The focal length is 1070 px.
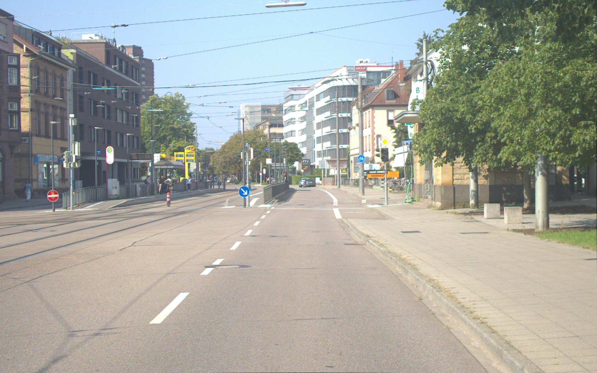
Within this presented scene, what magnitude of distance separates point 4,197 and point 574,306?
2600 inches

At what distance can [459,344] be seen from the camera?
973 cm

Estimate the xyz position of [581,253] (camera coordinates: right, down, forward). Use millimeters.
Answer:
(4788, 1187, 17882)

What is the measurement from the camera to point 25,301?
1350 cm

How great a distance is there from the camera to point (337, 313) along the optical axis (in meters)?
12.0

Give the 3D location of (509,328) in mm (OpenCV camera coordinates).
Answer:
(1960, 1334, 9802)

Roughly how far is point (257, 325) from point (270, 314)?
92 centimetres

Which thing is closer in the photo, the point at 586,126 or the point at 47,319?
the point at 47,319

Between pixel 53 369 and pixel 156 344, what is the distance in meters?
1.34

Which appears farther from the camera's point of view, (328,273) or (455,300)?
(328,273)

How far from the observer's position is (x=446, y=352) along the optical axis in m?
9.28

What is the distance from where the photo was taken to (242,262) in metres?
19.2

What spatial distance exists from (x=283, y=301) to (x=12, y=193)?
6350 centimetres

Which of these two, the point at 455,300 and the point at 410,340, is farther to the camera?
the point at 455,300

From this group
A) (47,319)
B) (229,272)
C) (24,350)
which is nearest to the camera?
(24,350)

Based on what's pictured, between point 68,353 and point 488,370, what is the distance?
3612 mm

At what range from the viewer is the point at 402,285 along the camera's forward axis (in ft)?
49.9

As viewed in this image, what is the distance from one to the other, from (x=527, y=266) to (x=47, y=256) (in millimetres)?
10525

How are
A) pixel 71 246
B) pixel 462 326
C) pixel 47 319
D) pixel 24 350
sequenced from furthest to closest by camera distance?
pixel 71 246, pixel 47 319, pixel 462 326, pixel 24 350

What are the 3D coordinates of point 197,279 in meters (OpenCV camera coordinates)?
(-1.48, 1.44, 15.87)

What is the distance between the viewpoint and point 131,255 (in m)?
21.4

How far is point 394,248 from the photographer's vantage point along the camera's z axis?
71.6 feet

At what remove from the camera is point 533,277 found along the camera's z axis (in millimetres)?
14467
